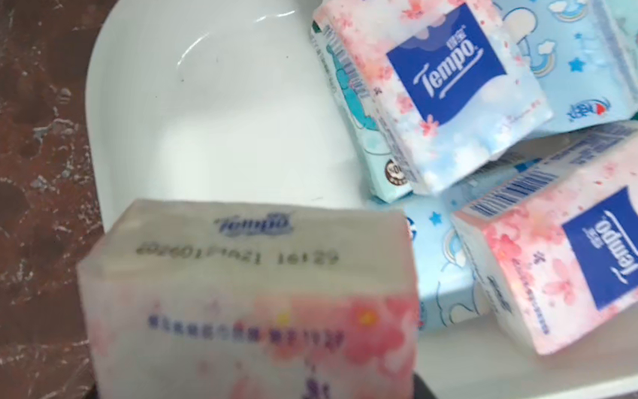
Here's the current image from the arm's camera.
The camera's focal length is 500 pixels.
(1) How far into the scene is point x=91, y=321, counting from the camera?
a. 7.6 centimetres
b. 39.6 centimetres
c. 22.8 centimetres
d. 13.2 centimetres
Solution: a.
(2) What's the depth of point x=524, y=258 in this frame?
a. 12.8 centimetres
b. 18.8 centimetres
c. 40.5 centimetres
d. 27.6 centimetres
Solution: b.
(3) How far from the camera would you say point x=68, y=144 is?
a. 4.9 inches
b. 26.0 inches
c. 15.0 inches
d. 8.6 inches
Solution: d.
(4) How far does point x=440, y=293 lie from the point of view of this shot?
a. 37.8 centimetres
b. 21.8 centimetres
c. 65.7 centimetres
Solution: b.
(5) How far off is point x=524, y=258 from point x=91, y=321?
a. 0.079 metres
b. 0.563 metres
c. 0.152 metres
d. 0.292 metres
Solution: c.
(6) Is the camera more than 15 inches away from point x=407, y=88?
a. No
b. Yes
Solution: a.
